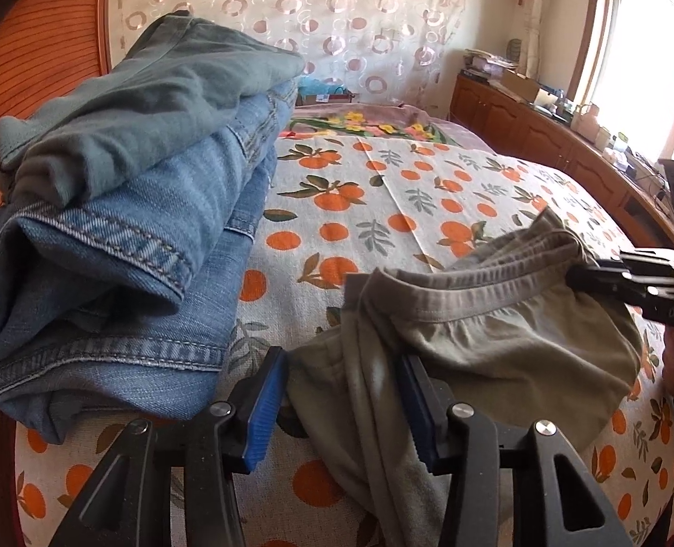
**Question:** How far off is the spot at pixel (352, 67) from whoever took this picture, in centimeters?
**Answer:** 155.2

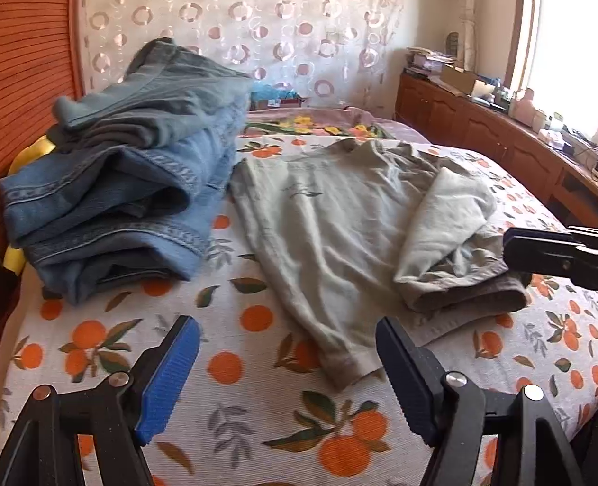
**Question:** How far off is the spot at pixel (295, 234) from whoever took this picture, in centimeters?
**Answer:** 23.5

